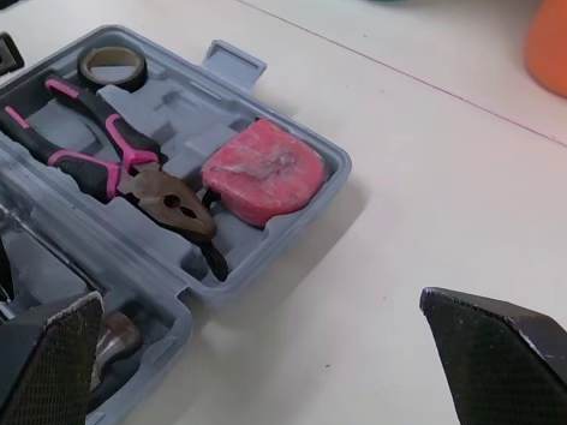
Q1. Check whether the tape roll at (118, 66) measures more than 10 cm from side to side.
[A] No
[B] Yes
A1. [A]

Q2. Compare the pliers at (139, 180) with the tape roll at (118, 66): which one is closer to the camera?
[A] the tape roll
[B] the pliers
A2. [B]

